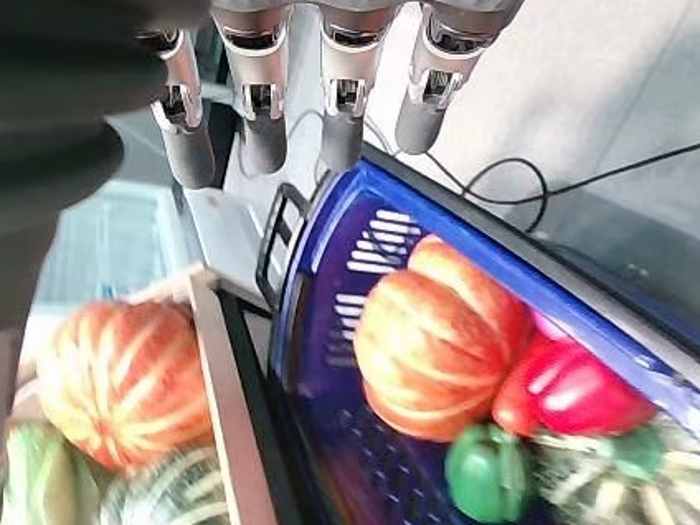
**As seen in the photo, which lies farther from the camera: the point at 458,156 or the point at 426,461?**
point at 458,156

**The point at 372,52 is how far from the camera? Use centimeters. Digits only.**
14.5

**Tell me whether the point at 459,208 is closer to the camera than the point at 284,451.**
yes

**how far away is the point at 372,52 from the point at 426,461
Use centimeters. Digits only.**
47.4

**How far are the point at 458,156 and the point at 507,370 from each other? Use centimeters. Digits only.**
50.6

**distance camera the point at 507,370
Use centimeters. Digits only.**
47.8

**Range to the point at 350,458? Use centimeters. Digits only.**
52.1

